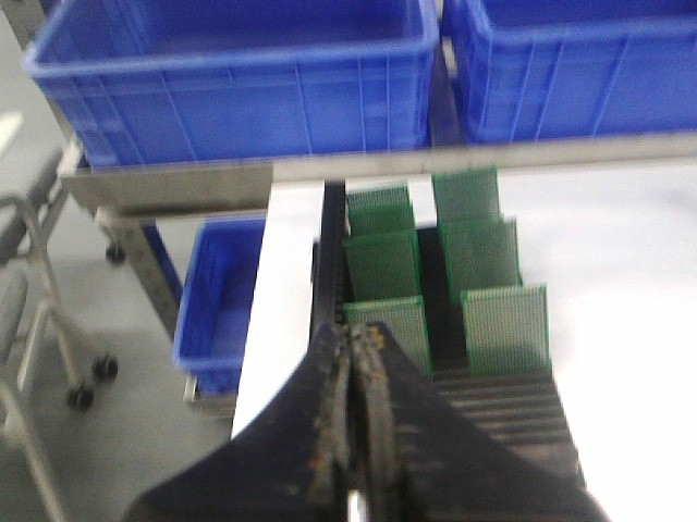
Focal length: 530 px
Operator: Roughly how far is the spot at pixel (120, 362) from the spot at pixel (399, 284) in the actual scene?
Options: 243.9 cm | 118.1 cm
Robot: 118.1 cm
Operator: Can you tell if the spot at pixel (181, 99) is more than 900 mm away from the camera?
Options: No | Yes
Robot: No
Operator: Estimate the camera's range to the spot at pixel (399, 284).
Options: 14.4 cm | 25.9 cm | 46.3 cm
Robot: 46.3 cm
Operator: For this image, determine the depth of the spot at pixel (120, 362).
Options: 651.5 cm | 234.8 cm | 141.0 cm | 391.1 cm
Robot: 141.0 cm
